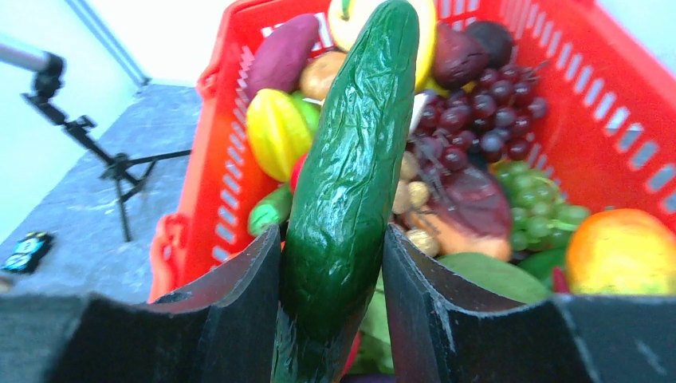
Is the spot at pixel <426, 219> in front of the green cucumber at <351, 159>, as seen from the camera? no
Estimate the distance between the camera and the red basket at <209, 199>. 25.0 centimetres
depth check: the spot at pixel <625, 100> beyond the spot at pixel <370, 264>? yes
